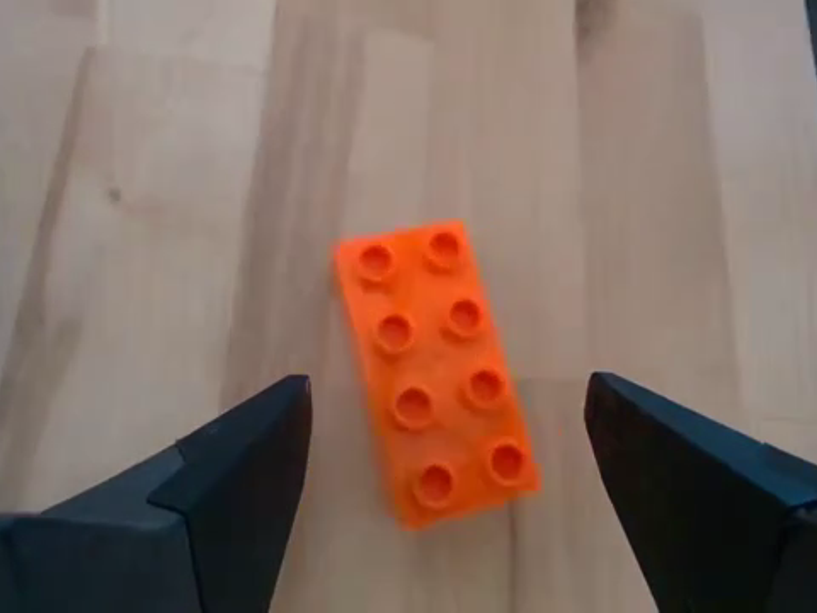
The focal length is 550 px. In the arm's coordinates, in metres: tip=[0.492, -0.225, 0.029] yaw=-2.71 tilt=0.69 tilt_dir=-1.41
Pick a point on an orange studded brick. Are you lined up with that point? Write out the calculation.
Orange studded brick: pixel (436, 375)
Spot straight below the gripper: (447, 409)
Gap right in the image ~ -0.001 m
Gap up in the image ~ 0.007 m
Image right, in the arm's axes = (cos(yaw), sin(yaw)) = (cos(-2.71), sin(-2.71)) = (-0.908, -0.418)
Image up, in the arm's axes = (-sin(yaw), cos(yaw)) = (0.418, -0.908)
Move = gap right * image right + gap up * image up = -0.001 * (-0.908, -0.418) + 0.007 * (0.418, -0.908) = (0.004, -0.006) m
Goal = tip + move = (0.492, -0.225) + (0.004, -0.006) = (0.496, -0.231) m
Distance to move = sqrt(0.004**2 + (-0.006)**2) = 0.007 m
Lined up (within 0.02 m)? 0.007 < 0.02, so yes
